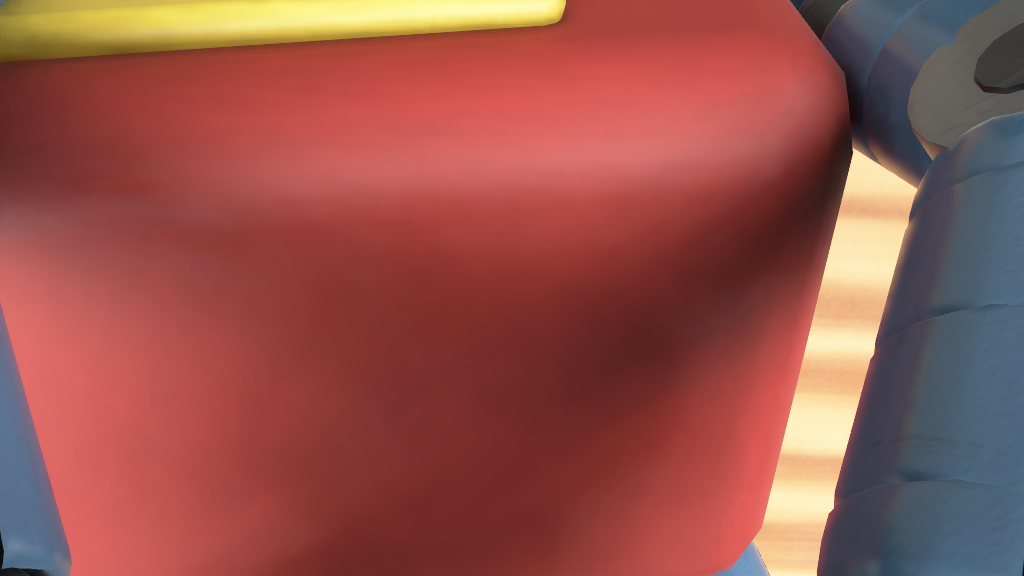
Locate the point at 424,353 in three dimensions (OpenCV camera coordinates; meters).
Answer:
(-0.010, 0.007, 0.098)

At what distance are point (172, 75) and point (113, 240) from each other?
1.7cm

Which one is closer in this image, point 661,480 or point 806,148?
point 806,148

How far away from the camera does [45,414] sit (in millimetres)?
100

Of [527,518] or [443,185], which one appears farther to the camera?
[527,518]

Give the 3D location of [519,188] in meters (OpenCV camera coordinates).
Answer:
(0.001, -0.010, 0.085)

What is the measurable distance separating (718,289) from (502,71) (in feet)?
0.106

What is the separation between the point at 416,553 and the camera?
0.122 meters

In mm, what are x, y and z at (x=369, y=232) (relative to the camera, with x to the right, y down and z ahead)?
(-14, -5, 87)

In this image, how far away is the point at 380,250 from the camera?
88mm

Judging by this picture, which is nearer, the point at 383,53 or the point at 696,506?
the point at 383,53

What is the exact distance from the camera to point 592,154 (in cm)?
8.4

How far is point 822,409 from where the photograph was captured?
0.335 meters

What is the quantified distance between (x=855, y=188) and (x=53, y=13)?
245 millimetres

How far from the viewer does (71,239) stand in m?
0.085

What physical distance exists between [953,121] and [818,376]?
26.4 cm

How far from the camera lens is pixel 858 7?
0.098 m

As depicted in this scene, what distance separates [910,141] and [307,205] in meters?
0.058

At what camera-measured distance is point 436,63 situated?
0.282ft

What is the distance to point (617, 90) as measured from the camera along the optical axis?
8.4cm

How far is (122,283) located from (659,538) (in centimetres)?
7.8
